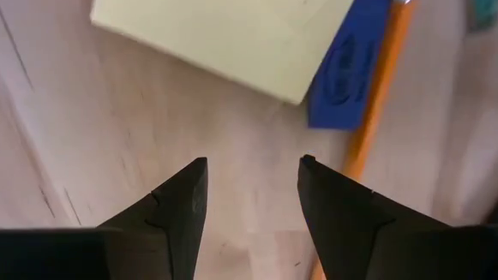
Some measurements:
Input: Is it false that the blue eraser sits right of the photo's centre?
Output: no
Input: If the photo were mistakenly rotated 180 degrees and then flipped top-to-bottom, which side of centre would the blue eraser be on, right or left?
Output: left
